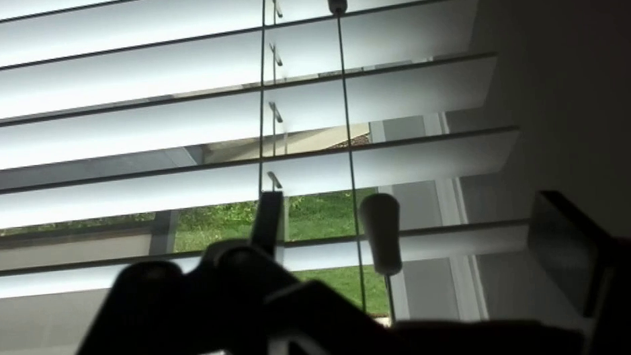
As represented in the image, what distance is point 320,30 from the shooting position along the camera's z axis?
0.881ft

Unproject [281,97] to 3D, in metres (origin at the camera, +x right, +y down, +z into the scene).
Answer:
(-0.017, -0.040, 0.246)

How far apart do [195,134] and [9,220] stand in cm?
10.9

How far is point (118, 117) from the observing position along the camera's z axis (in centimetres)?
25.7

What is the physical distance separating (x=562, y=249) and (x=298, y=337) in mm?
90

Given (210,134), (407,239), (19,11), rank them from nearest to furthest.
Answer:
1. (407,239)
2. (210,134)
3. (19,11)

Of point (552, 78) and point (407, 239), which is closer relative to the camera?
point (407, 239)

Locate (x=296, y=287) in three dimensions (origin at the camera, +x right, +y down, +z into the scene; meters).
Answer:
(-0.004, 0.022, 0.098)

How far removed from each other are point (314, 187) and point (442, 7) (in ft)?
0.39

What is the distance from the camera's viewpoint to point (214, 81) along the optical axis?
293mm

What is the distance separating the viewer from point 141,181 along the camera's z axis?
23.5 cm

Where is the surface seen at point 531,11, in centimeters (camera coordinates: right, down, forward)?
(15.0, -11.6, 34.1)

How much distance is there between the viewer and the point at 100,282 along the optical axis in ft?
0.74

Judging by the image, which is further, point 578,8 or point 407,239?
point 578,8

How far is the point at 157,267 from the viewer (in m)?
0.11

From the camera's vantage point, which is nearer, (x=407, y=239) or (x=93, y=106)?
(x=407, y=239)

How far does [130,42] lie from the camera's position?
0.33 metres

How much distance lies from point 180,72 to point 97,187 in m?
0.09

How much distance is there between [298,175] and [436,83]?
0.08 metres

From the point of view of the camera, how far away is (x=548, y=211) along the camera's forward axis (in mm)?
149

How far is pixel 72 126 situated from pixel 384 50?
0.574 ft

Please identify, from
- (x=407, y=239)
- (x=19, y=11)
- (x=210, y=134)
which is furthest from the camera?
(x=19, y=11)

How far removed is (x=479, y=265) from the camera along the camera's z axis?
0.25m
